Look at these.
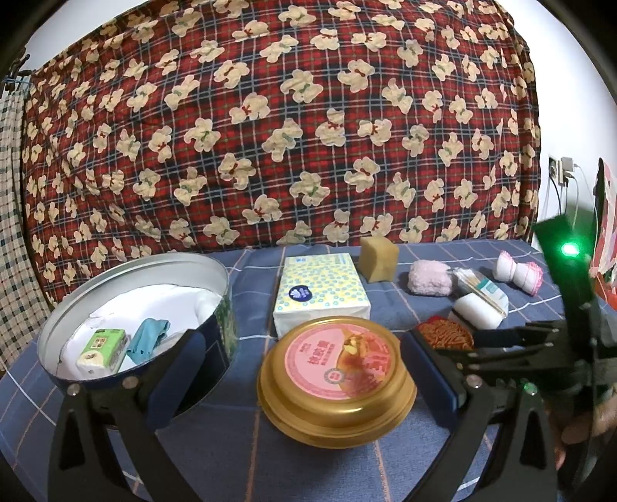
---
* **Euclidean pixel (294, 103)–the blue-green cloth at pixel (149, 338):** 43.9 centimetres
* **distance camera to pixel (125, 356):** 19.7 centimetres
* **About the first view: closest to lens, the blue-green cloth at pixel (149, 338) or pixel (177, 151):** The blue-green cloth at pixel (149, 338)
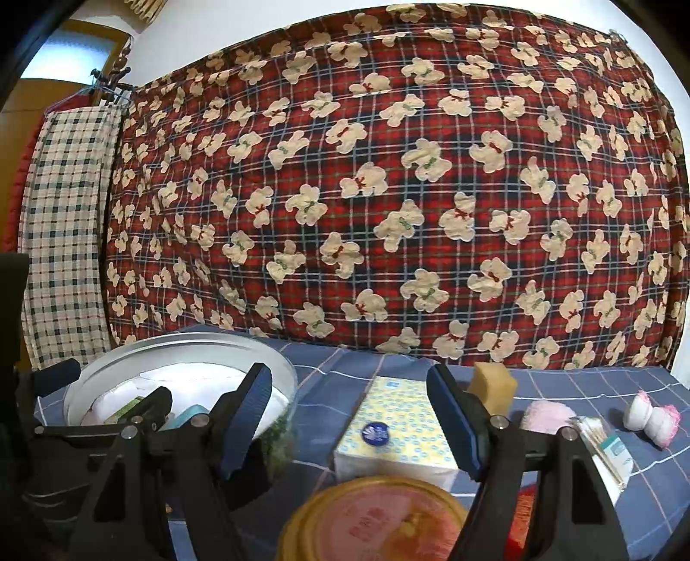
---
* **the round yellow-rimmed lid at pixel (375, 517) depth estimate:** 11.1 centimetres
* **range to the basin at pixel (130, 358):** 27.1 centimetres
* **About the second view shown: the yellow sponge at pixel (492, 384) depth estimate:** 25.7 centimetres
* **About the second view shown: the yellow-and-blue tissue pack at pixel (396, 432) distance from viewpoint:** 18.9 centimetres
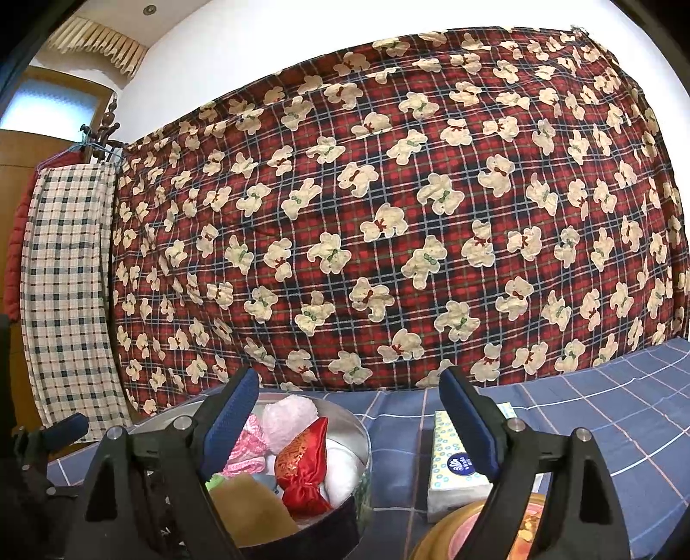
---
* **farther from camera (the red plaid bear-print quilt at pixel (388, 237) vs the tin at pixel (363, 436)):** The red plaid bear-print quilt
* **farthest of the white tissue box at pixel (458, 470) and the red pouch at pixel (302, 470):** The red pouch
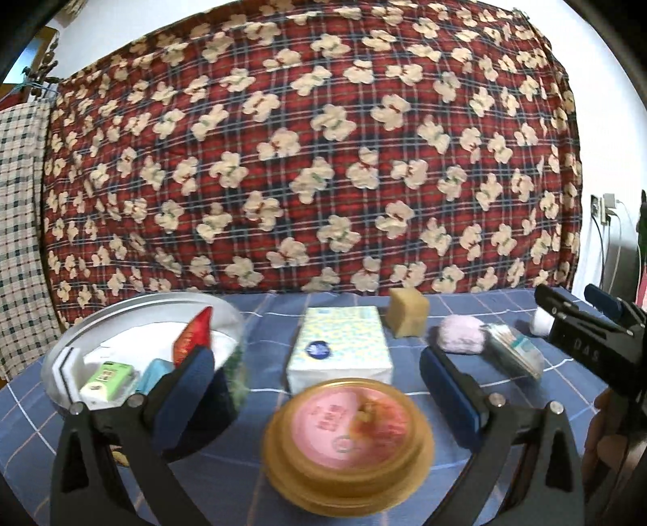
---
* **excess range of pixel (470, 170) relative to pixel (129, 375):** 20.4 centimetres
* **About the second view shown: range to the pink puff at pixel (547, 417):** 20.9 centimetres
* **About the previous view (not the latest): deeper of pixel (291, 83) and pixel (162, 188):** Pixel (162, 188)
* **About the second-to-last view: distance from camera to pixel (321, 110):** 43.9 centimetres
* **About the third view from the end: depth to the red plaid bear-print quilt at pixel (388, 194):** 38.8 centimetres
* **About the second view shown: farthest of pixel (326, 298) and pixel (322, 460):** Pixel (326, 298)
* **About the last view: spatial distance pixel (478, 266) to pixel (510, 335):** 27.9 centimetres
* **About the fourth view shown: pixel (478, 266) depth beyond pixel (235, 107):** 9.6 centimetres
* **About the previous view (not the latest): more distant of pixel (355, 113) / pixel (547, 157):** Pixel (355, 113)
